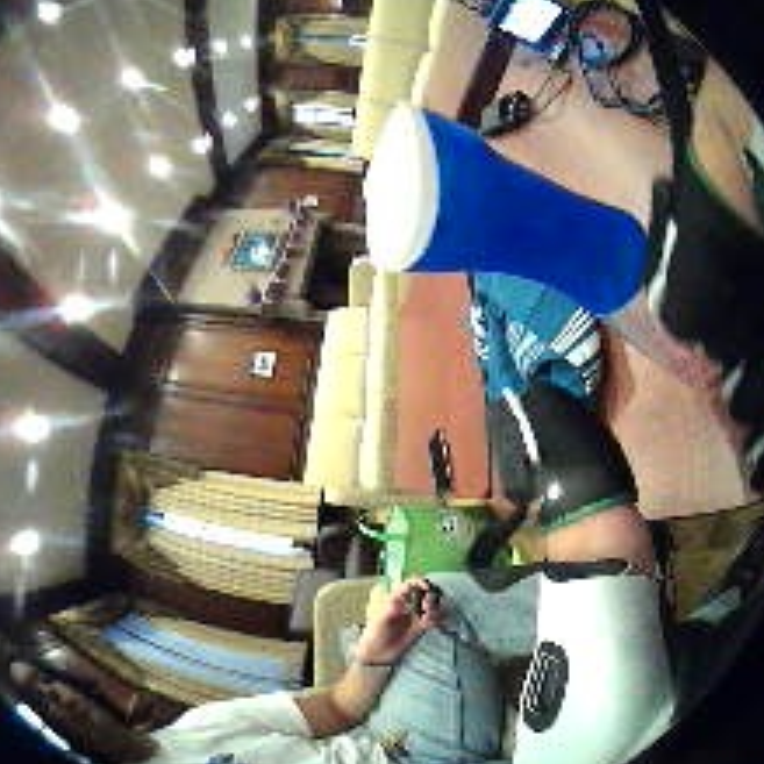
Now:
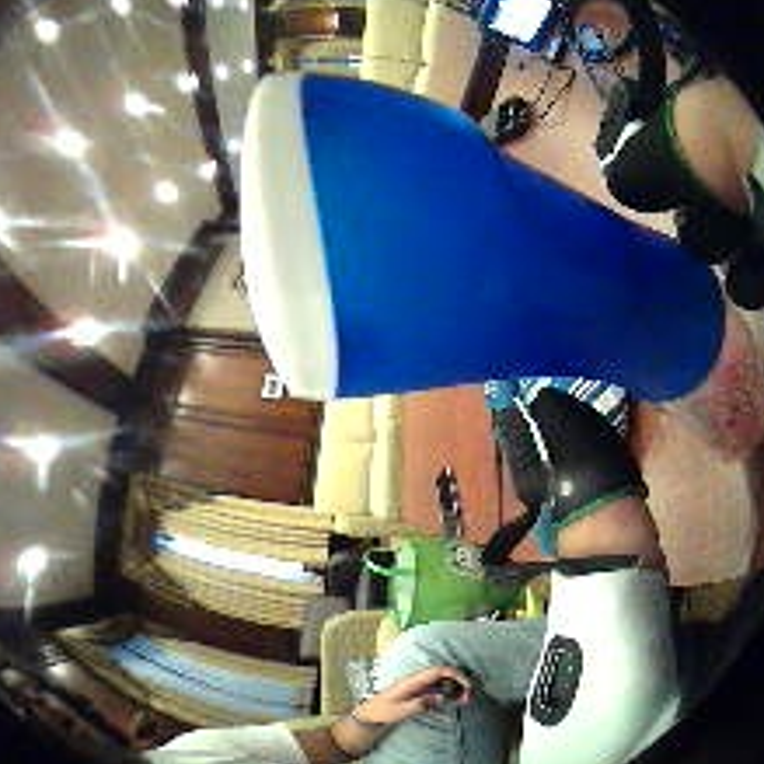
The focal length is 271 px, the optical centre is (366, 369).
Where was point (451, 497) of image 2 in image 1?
[443, 461]
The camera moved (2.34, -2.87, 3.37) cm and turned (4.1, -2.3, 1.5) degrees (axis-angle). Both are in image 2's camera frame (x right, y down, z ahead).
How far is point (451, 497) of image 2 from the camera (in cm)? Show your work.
Same point in image 1: (443, 461)
Lens distortion: too large to triangulate
Estimated depth ≈ 48.8 cm
